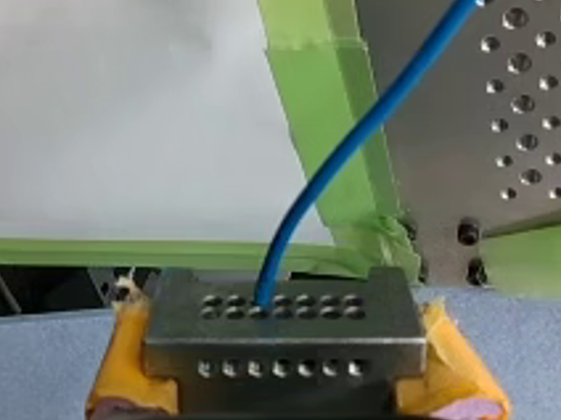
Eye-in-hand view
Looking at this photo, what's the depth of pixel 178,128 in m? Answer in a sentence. In this image, the depth of pixel 178,128 is roughly 0.388 m.
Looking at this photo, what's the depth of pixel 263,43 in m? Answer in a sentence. In this image, the depth of pixel 263,43 is roughly 0.336 m.
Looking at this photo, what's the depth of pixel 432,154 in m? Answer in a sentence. In this image, the depth of pixel 432,154 is roughly 0.358 m.
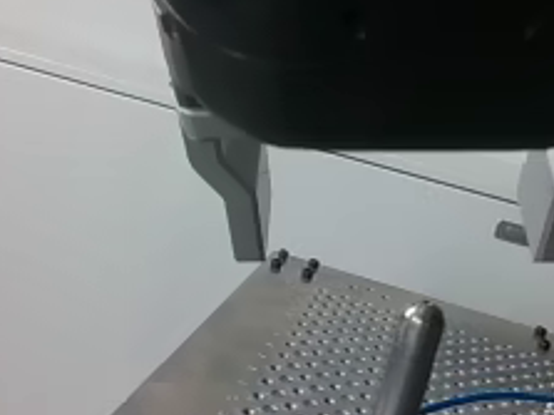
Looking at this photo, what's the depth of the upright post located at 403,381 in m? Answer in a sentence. In this image, the depth of the upright post located at 403,381 is roughly 0.192 m.
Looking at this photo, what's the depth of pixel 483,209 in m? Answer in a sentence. In this image, the depth of pixel 483,209 is roughly 1.097 m.
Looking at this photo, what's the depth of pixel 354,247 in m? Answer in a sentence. In this image, the depth of pixel 354,247 is roughly 1.159 m.
